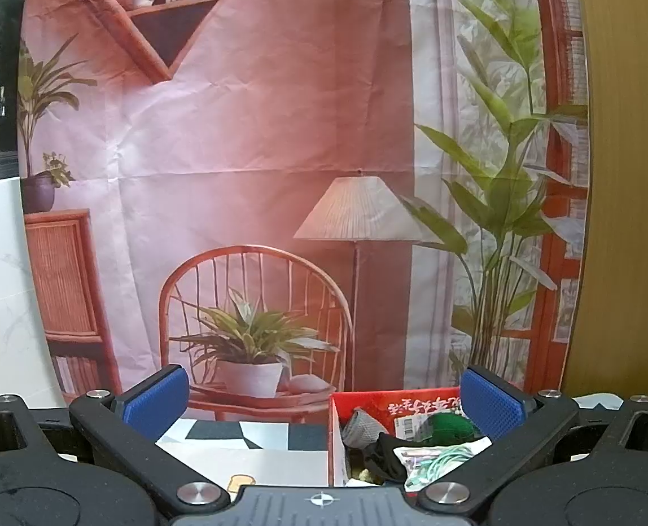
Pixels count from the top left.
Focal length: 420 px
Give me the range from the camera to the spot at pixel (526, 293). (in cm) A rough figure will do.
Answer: Around 81 cm.
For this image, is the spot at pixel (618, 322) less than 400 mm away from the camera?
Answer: No.
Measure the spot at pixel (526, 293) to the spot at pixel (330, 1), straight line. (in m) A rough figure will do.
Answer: Estimated: 0.70 m.
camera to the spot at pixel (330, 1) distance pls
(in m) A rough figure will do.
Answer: It's about 0.67 m away.
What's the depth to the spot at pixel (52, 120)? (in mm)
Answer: Depth: 727 mm.
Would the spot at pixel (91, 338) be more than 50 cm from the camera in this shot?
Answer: Yes.
